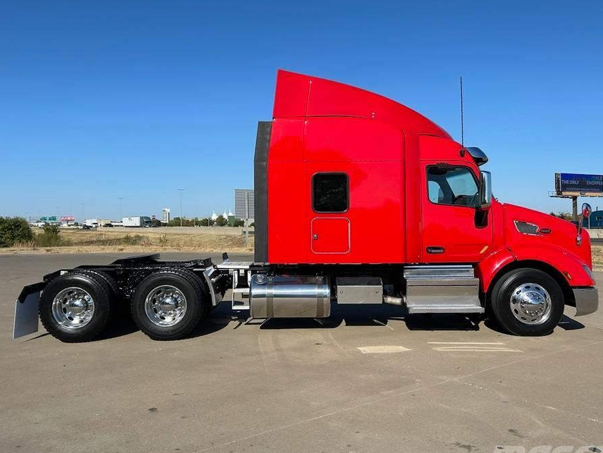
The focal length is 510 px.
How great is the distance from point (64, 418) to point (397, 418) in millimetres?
2929

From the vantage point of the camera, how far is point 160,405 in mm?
4844

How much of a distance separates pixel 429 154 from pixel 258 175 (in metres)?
2.61

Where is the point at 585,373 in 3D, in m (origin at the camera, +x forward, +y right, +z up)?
(5.65, 3.18, -1.64)

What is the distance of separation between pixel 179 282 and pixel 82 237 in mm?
57617

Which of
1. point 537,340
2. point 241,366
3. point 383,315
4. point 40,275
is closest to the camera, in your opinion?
point 241,366

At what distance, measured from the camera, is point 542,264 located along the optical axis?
7549mm

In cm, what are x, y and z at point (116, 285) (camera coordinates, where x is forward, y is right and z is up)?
(781, -281, -89)

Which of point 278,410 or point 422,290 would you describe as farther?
point 422,290

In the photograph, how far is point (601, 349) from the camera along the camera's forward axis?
670 cm

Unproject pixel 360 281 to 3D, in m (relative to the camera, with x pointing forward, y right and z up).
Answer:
(7.82, 0.90, -0.85)

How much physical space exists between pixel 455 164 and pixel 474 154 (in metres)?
0.40

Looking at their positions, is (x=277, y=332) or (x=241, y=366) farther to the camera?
(x=277, y=332)

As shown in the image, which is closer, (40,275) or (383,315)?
(383,315)

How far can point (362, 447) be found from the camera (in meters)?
3.86

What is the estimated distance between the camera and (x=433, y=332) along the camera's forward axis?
7.87 metres

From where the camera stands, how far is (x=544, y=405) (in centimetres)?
467

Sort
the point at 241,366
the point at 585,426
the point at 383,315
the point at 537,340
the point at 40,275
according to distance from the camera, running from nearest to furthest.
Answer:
the point at 585,426
the point at 241,366
the point at 537,340
the point at 383,315
the point at 40,275

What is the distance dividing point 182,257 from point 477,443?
70.6ft

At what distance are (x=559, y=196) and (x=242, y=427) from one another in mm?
81953

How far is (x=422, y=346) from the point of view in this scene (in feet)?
22.8

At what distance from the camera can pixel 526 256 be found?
7.46 m

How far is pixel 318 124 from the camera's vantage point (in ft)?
25.0
